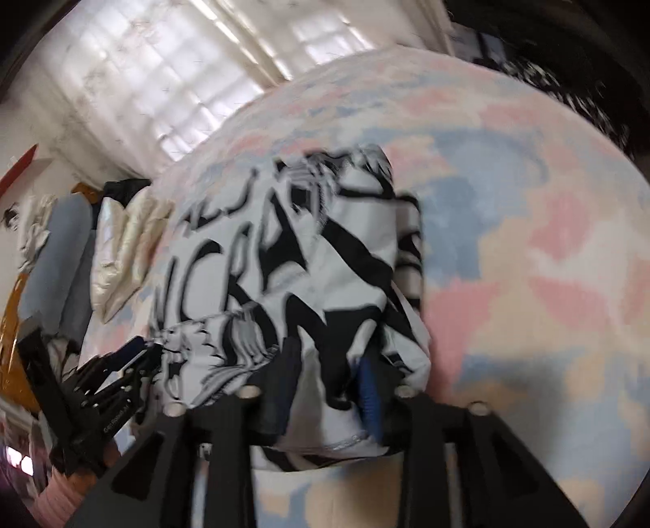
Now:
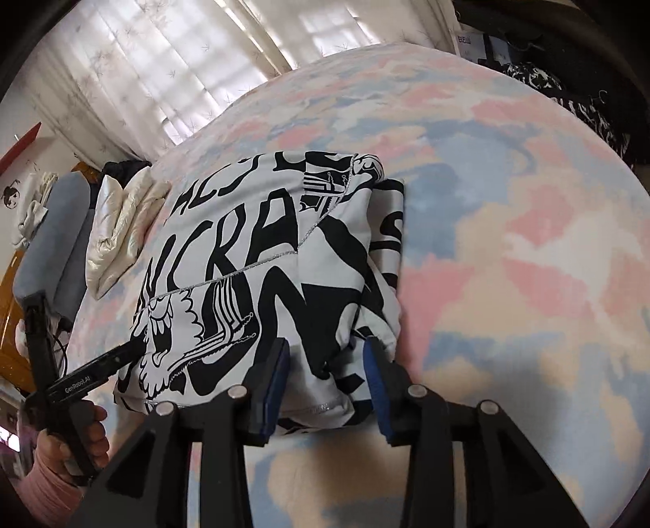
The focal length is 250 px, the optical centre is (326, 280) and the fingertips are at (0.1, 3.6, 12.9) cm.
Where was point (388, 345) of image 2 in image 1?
[418, 369]
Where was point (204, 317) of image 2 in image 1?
[225, 351]
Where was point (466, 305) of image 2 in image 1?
[495, 325]
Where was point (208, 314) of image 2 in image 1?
[227, 347]
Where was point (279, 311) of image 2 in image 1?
[303, 341]
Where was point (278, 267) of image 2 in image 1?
[294, 294]
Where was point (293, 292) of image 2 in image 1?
[317, 322]
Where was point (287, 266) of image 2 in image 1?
[302, 292]
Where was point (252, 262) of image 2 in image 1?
[264, 289]
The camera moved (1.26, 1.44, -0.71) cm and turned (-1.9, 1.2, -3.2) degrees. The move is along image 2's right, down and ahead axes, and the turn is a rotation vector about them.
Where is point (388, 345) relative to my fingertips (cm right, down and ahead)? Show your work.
Match in image 1: (418, 369)
Lens distortion: too large to triangulate
Depth by eye ~ 12.3 cm
Right of the camera ~ 3.2 cm
Down from the camera ~ 3.4 cm
From the fingertips = (right, down, depth) - fingertips = (3.2, 3.4, 12.3) - (0.1, 3.6, 12.9) = (3.1, -0.2, -0.6) cm
If I closed now, would that point be between the fingertips? maybe
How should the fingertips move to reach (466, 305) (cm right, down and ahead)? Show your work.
Match in image 1: (495, 325)
Lens distortion: too large to triangulate
Depth by eye ~ 14.1 cm
Right of the camera ~ 9.0 cm
Down from the camera ~ 1.6 cm
From the fingertips = (right, down, depth) - fingertips = (9.0, 1.6, 14.1) - (0.1, 3.6, 12.9) = (8.9, -2.0, 1.2) cm
If I closed now, would that point be between the fingertips? no
